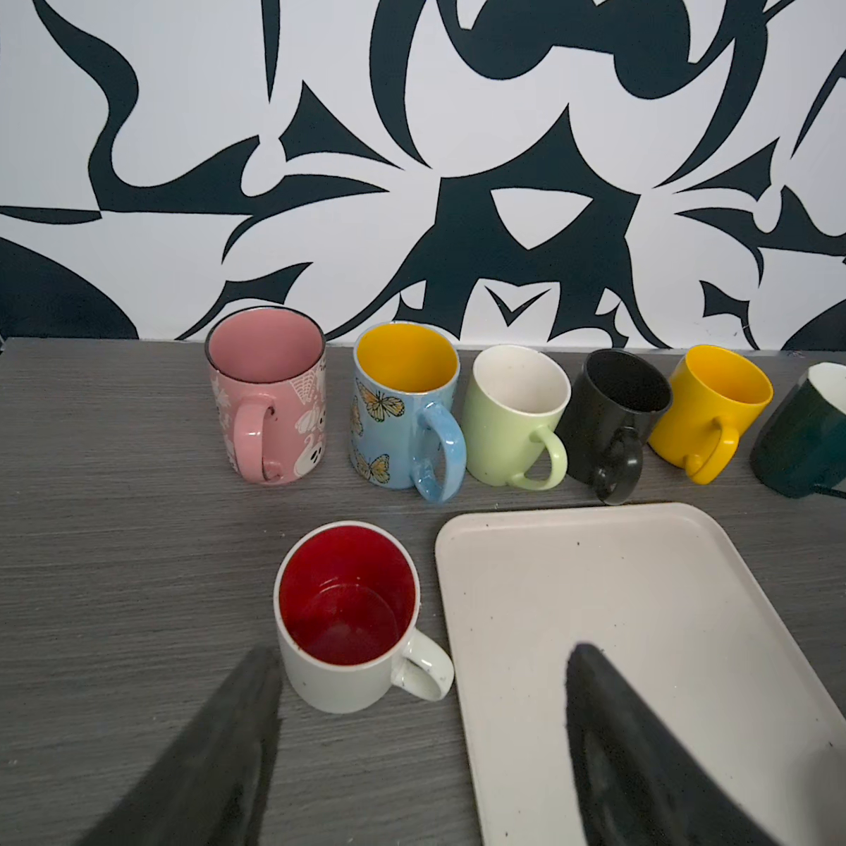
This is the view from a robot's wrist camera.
If the handle located at (x=422, y=674) got shoved away from the yellow mug located at (x=713, y=418), would it move to the right from the camera's view?
no
A guess about which side of the handle located at (x=422, y=674) the black mug located at (x=610, y=460) is on turned out incorrect. Which side was guessed, left or right?
left
Dragging both straight at the camera, does the black mug located at (x=610, y=460) reach it before the handle located at (x=422, y=674)?
no
Pulling the yellow mug located at (x=713, y=418) toward the side edge of the photo it's farthest from: left or right?
left
Which statement about distance from the camera is true: the black mug located at (x=610, y=460) is nearer or the handle located at (x=422, y=674) is nearer?
the handle is nearer
